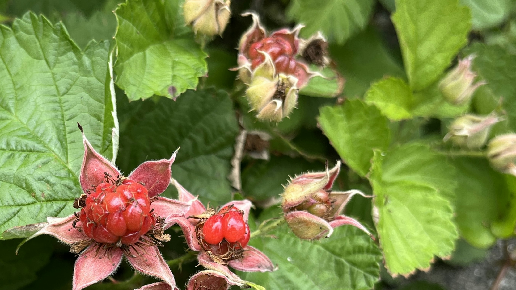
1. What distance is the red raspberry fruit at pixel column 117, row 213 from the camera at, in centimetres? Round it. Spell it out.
fifteen centimetres
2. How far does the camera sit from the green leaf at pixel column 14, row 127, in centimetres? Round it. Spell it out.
eighteen centimetres
